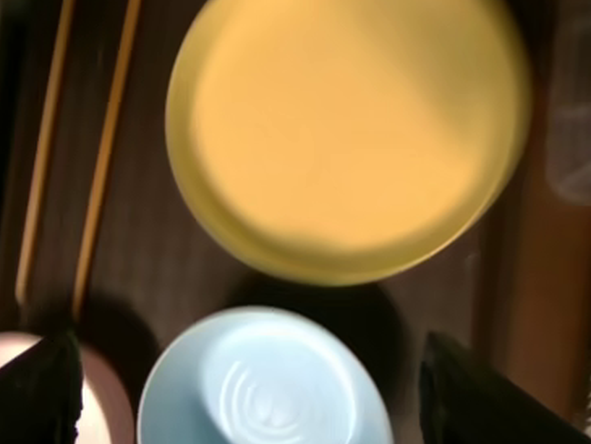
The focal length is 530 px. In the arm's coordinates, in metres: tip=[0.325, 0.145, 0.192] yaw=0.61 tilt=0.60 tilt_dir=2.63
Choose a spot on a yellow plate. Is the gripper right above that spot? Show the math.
Yellow plate: at (347, 114)
Going straight down, the gripper lands at: (350, 287)
Error right in the image ≈ 0.000 m
Error up in the image ≈ 0.095 m
Image right, in the arm's axes = (cos(yaw), sin(yaw)) = (cos(0.61), sin(0.61)) = (0.820, 0.573)
Image up, in the arm's axes = (-sin(yaw), cos(yaw)) = (-0.573, 0.820)
Move = error right × image right + error up × image up = 0.000 × (0.820, 0.573) + 0.095 × (-0.573, 0.820) = (-0.054, 0.078) m
Target = tip + move = (0.325, 0.145) + (-0.054, 0.078) = (0.271, 0.223) m
Distance to move = √((-0.054)² + 0.078²) = 0.095 m
Lined up (within 0.02 m)? 0.095 ≥ 0.02, so no
